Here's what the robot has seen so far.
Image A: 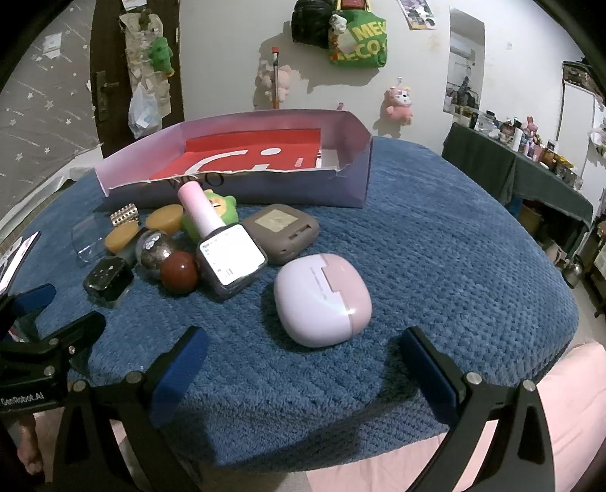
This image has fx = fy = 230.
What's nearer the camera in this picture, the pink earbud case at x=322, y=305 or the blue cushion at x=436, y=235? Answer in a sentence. The pink earbud case is the nearer one.
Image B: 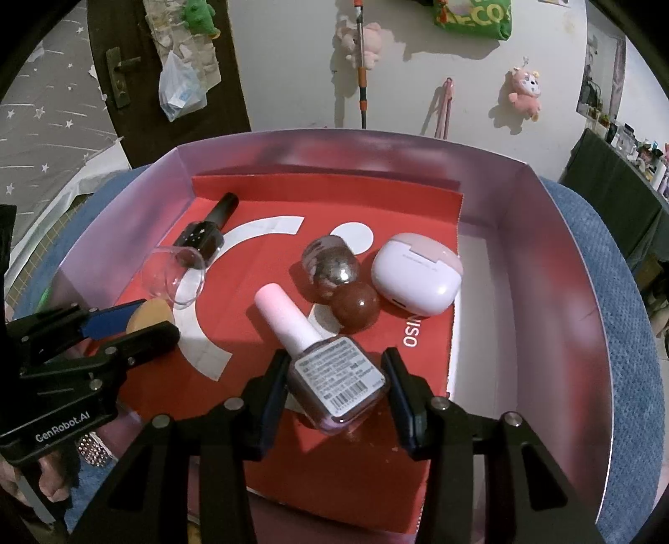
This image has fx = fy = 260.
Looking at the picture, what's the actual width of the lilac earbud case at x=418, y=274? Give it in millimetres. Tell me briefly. Maybe 51 mm.
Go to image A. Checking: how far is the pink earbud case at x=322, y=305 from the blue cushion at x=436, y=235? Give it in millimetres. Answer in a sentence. I'd say 141 mm.
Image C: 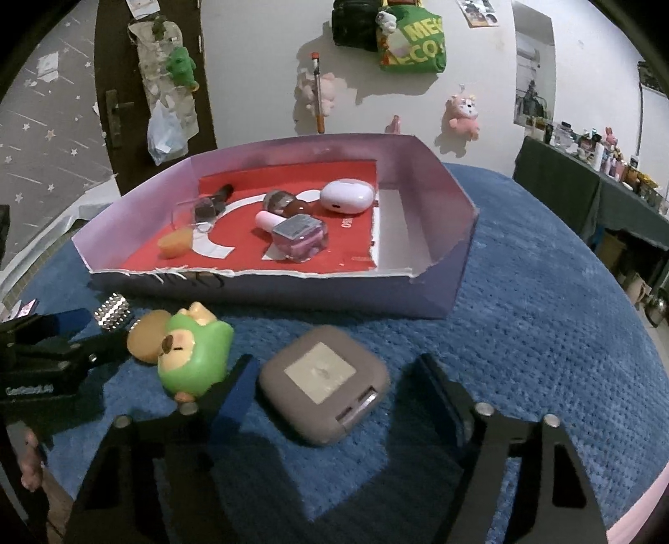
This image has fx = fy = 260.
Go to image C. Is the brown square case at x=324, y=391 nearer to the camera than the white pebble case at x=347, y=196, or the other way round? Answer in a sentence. It looks like the brown square case is nearer.
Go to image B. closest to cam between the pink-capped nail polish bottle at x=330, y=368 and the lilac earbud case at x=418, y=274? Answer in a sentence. It looks like the pink-capped nail polish bottle is nearer.
